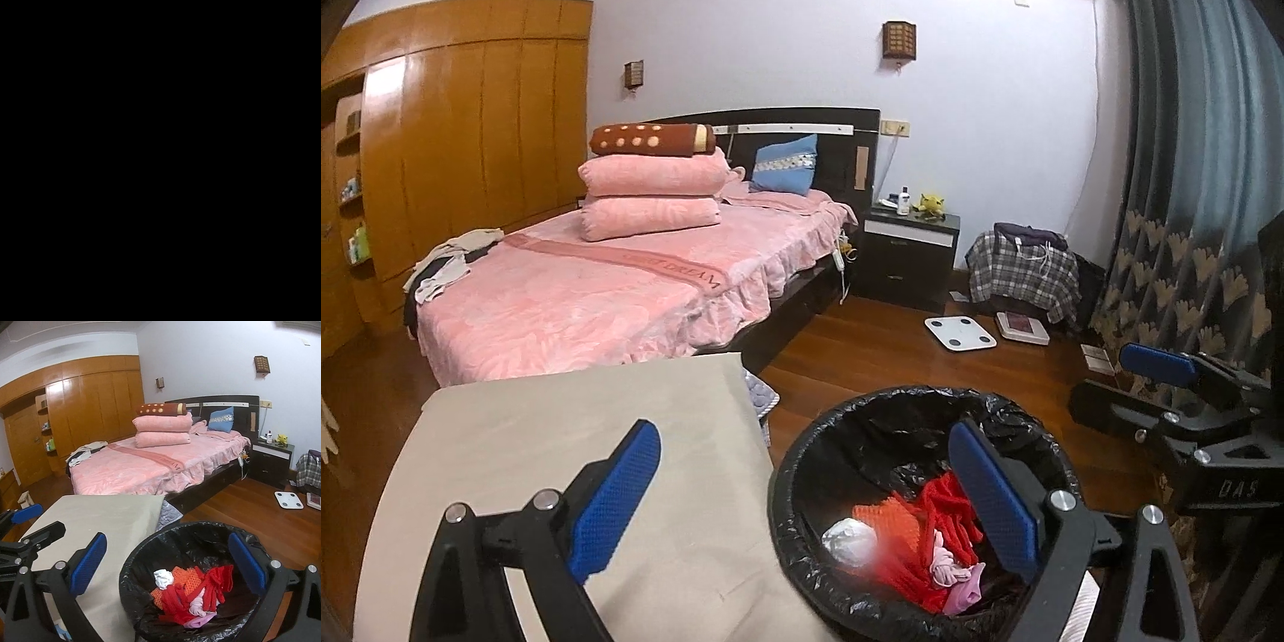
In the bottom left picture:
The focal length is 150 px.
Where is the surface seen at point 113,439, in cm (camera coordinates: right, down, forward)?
(-111.8, -100.5, 337.5)

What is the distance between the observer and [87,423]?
9.444 ft

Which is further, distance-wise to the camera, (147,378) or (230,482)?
(147,378)

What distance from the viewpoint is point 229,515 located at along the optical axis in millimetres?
1137

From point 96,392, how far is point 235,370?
277.4cm

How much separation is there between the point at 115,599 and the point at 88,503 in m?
0.480

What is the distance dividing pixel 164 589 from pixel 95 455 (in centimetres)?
171.0

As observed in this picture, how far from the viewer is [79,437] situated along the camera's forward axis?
2862 mm

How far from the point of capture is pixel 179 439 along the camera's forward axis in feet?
4.896

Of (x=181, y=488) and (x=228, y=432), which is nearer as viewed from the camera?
(x=181, y=488)

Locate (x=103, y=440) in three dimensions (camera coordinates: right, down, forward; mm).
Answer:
(-1312, -965, 3240)

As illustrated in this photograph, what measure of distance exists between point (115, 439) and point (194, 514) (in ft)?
9.439

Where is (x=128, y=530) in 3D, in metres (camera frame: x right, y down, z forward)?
(-0.103, 0.153, 0.458)

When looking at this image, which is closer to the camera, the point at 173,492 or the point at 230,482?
the point at 173,492

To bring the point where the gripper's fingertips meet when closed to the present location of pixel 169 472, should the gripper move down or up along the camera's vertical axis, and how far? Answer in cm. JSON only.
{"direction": "up", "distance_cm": 10.7}

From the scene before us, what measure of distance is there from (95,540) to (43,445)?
12.798 ft

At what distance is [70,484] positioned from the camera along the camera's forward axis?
2.352 meters

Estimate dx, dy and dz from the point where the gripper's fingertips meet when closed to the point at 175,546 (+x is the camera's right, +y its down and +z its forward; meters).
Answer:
(0.035, 0.142, 0.277)

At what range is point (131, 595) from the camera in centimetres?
23.6

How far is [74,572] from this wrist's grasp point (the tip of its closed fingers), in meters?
0.084

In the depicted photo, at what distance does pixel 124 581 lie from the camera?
0.271 metres

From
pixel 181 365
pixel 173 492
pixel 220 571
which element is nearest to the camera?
pixel 220 571

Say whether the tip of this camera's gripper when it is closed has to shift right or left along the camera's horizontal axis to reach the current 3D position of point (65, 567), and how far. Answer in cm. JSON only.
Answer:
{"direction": "left", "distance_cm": 6.4}

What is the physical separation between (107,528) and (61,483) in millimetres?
2664

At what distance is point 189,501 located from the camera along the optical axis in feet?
3.925

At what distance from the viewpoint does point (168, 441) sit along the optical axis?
4.939ft

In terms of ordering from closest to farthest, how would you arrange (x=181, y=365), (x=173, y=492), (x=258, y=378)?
1. (x=173, y=492)
2. (x=258, y=378)
3. (x=181, y=365)
